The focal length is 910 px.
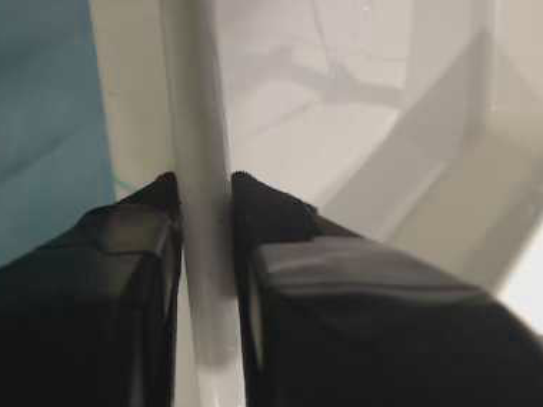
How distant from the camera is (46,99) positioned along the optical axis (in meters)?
0.68

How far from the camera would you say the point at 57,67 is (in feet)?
2.23

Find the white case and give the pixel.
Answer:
(349, 30)

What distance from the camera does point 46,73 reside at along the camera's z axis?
2.199 feet

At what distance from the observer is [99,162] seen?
0.74 m

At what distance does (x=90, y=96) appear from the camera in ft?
2.36

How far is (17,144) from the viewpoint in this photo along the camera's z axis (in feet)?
2.16

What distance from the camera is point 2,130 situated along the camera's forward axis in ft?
2.10

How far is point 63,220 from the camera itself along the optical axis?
2.349 ft
